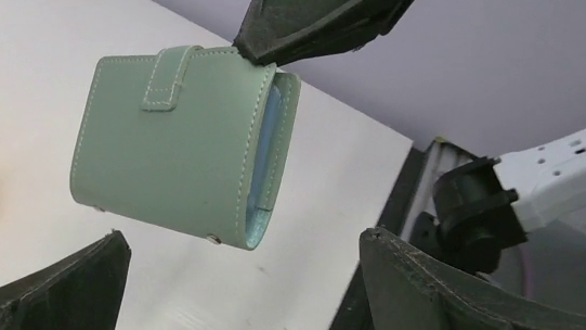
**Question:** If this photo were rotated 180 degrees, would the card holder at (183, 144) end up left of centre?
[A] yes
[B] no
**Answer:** B

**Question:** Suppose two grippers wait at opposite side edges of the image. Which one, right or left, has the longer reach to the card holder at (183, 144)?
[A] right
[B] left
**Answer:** A

